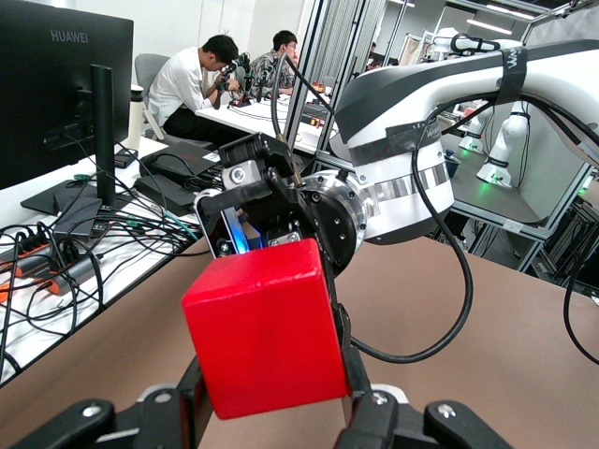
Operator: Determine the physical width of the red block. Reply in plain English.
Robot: Around 1.9 in across.
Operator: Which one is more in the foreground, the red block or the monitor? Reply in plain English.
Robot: The red block is nearer.
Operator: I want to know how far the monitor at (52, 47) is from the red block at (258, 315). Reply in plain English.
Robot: Around 33.9 in, point to point.
